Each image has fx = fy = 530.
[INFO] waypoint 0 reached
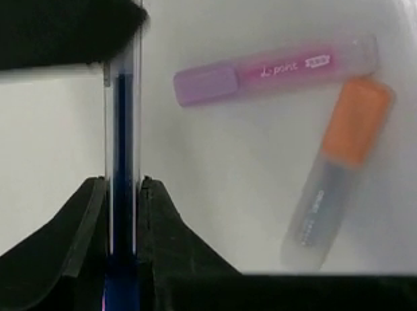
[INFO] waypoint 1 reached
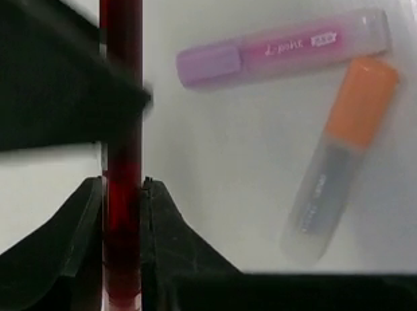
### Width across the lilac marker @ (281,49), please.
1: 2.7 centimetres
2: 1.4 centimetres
1

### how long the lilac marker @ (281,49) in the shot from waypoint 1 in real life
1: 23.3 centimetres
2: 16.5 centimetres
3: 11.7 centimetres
3

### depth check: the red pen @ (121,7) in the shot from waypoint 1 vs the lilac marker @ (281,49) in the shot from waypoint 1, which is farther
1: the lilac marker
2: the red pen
1

